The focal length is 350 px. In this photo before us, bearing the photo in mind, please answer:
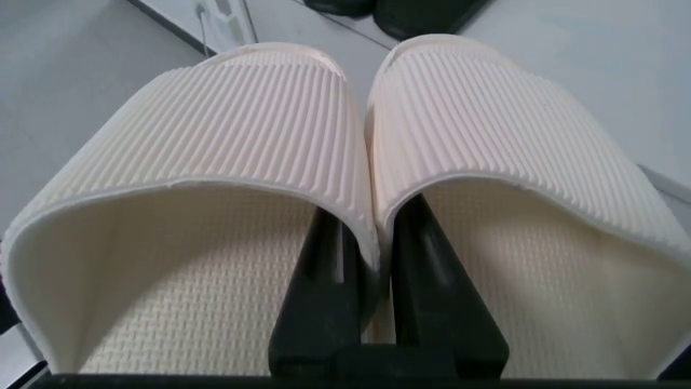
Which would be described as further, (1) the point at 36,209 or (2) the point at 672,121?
(2) the point at 672,121

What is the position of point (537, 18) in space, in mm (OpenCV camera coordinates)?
(186, -166, 333)

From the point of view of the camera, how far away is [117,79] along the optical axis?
1.412 metres

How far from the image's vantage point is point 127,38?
5.024ft

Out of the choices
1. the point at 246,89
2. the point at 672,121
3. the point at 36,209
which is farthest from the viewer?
the point at 672,121

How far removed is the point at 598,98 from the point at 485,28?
116 millimetres

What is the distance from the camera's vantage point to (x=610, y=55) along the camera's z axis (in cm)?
31.1

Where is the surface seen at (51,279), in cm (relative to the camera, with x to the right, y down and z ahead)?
(-8.8, 2.6, 10.6)

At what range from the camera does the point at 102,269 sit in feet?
0.391

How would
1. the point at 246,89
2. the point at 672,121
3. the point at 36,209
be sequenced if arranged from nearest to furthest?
the point at 36,209, the point at 246,89, the point at 672,121

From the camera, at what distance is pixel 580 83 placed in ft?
0.970

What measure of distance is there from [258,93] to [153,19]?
5.932 feet

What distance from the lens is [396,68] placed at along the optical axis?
0.510 ft

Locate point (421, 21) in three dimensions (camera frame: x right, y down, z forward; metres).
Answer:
(0.070, -0.151, 0.308)

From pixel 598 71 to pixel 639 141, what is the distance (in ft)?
0.241

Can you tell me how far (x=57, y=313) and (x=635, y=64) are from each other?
0.427 meters

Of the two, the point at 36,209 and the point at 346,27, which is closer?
the point at 36,209

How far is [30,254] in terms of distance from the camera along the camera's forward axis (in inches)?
3.83

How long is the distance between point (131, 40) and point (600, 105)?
70.06 inches

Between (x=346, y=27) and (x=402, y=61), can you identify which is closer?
(x=402, y=61)

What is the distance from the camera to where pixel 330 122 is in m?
0.117

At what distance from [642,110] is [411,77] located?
0.259 m

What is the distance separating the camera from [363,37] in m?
0.345
